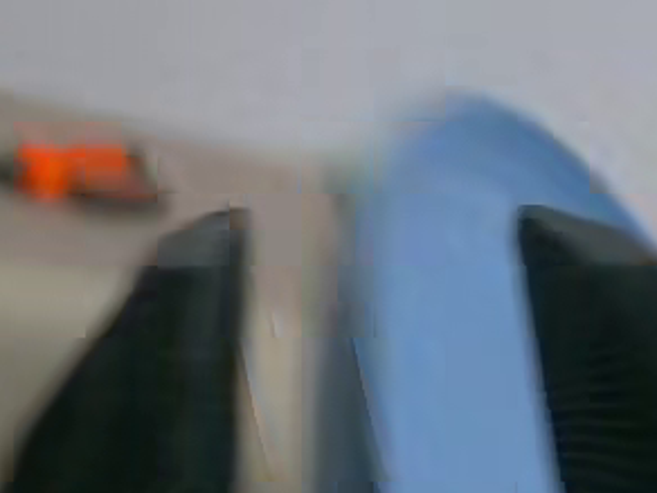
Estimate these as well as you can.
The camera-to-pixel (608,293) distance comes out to 0.08m.
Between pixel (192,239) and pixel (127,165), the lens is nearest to pixel (192,239).
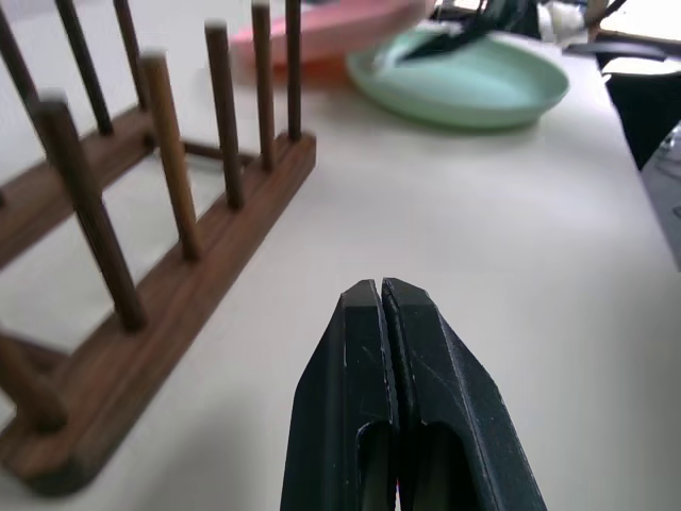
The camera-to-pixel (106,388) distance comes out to 0.13m.
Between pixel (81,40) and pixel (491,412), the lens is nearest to pixel (491,412).
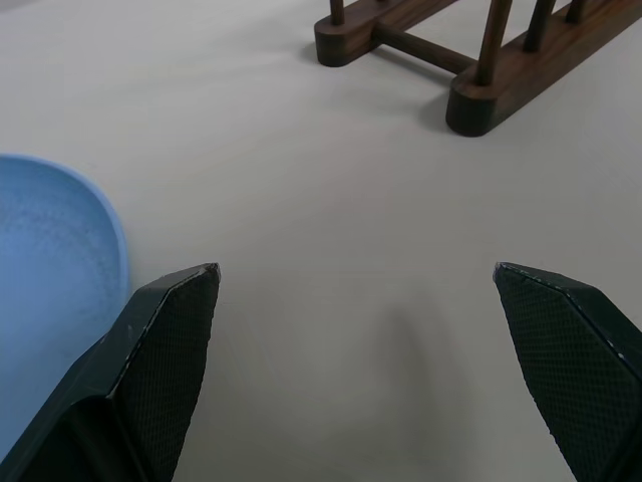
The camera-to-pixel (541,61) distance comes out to 0.19m.
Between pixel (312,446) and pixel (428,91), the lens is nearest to pixel (312,446).
